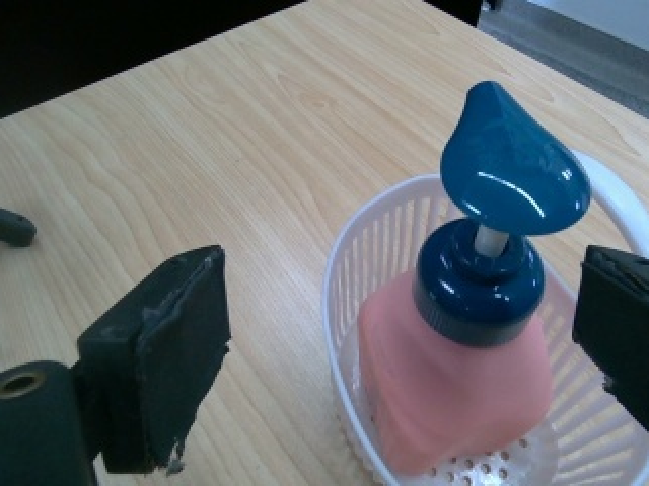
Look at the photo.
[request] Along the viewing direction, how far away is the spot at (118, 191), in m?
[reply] Approx. 0.342m
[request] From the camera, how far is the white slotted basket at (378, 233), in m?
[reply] Approx. 0.203m
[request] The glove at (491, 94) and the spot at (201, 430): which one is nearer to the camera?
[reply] No glove in view, so I can't say.
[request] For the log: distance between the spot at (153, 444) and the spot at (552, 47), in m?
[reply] Approx. 1.828m
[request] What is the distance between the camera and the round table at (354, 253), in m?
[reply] I can't find the round table in this picture.
